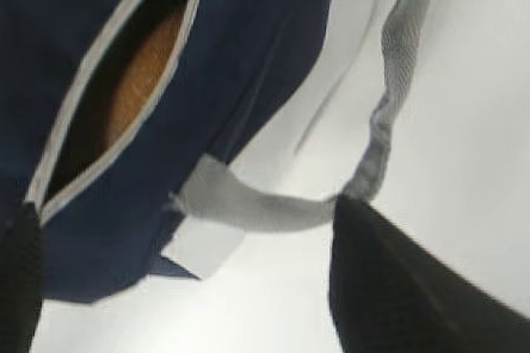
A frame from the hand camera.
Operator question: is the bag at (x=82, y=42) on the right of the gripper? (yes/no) No
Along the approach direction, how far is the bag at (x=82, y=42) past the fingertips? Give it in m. 0.093
